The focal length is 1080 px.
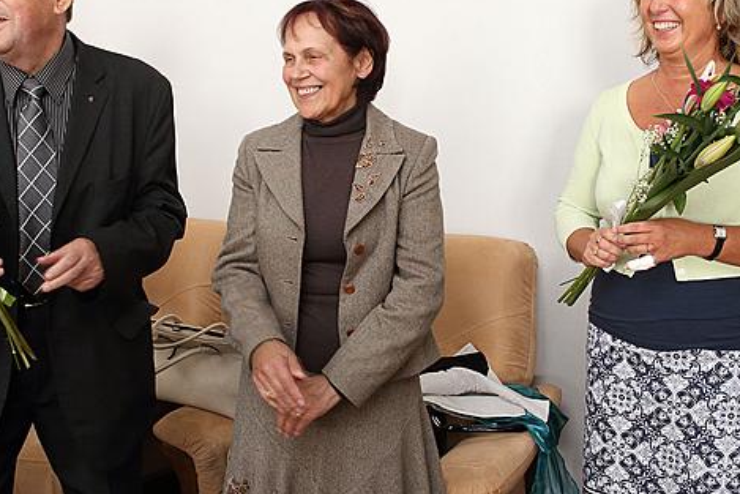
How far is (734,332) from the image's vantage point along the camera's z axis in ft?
7.11

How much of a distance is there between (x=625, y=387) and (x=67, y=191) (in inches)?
47.5

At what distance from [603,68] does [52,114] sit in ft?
5.67

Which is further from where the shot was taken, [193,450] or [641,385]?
[193,450]

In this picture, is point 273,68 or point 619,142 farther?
point 273,68

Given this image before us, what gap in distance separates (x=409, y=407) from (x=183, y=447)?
2.83 ft

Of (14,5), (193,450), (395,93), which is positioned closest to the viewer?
(14,5)

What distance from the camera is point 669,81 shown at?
2.26 m

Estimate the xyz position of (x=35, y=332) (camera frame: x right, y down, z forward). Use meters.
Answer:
(-0.69, 0.18, 2.20)

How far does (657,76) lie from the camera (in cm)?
230

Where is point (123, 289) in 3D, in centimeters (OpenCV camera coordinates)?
(-51, 9, 222)

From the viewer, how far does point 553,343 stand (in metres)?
3.42

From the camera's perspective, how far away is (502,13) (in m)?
3.39

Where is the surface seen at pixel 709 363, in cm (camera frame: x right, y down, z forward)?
(66, 23, 217)

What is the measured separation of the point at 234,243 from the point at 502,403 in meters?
1.00

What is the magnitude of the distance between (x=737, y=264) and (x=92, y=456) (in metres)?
1.36

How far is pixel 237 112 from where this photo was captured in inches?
152

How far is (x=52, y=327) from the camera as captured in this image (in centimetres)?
221

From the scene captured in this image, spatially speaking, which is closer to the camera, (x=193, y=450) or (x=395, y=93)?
(x=193, y=450)

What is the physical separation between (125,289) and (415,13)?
5.49ft

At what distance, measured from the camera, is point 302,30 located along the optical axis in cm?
221

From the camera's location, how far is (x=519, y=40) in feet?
11.1

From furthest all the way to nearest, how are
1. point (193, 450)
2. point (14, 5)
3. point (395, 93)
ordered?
point (395, 93) → point (193, 450) → point (14, 5)
